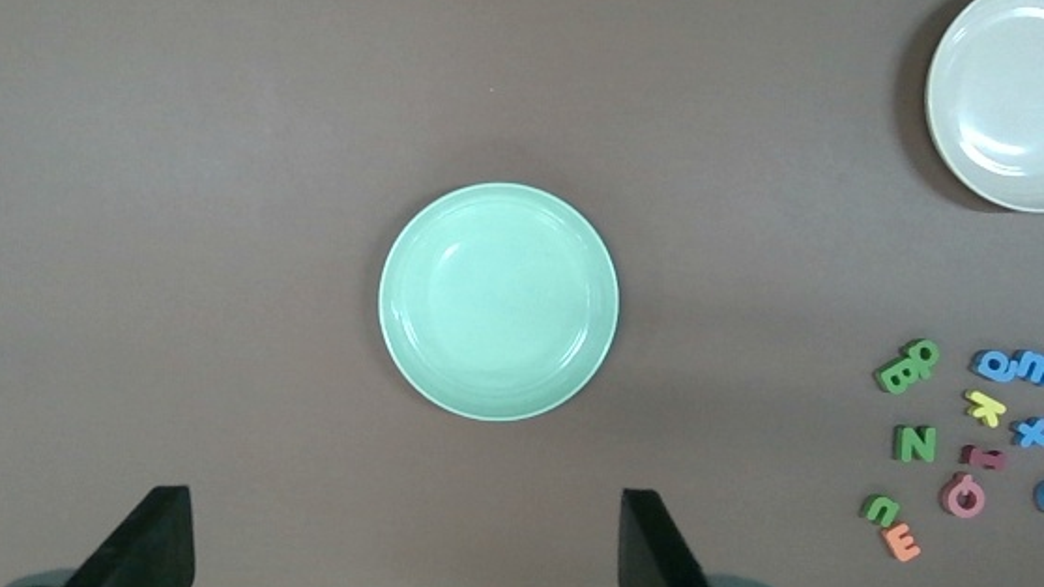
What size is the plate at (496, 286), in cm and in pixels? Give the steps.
Real span ≈ 20.0 cm
Edges: (378, 301), (618, 301)
Span in pixels = 618 - 378 = 240 px
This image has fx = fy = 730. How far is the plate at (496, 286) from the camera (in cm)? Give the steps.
Depth = focal length * real span / span in pixels = 730 * 20.0 / 240 = 60.8 cm
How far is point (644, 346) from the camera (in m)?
0.635
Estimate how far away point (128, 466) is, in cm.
63.4
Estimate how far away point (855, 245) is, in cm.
63.3
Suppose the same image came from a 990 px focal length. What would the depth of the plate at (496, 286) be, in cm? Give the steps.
Depth = focal length * real span / span in pixels = 990 * 20.0 / 240 = 82.5 cm
